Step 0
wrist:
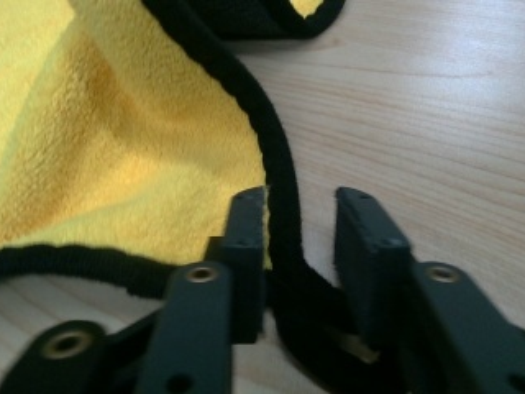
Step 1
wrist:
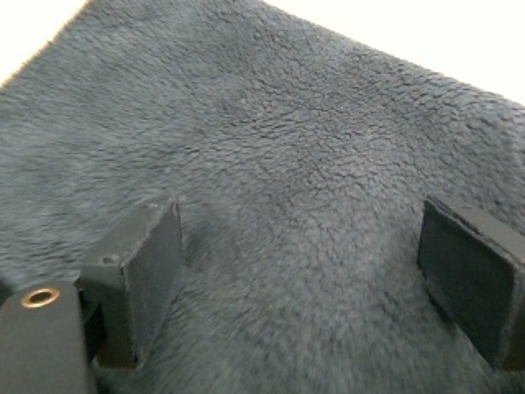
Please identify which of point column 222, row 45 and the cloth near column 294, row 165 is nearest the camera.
The cloth near column 294, row 165.
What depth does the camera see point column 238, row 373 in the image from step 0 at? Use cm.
9.8 centimeters.
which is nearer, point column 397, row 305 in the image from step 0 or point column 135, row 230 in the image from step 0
Point column 397, row 305 in the image from step 0.
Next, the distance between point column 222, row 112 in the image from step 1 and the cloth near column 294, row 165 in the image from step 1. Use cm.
3.3 centimeters.
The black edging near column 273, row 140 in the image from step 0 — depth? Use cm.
11.5 centimeters.
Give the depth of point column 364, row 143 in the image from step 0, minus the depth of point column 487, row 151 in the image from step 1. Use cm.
3.1 centimeters.
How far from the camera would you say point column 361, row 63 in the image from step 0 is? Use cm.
15.5 centimeters.
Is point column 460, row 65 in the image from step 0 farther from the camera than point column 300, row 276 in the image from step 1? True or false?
True.
